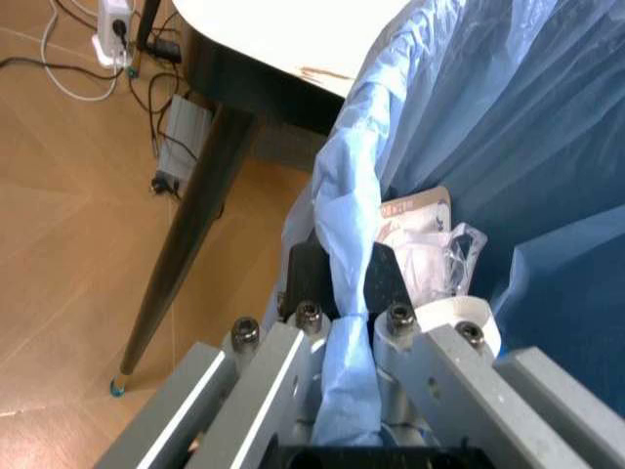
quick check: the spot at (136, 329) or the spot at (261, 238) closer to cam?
The spot at (136, 329)
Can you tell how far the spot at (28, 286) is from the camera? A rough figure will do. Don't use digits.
Twenty-seven inches
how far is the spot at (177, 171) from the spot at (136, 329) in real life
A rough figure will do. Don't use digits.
Nineteen inches
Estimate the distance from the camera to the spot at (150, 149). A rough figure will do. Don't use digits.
Thirty-eight inches
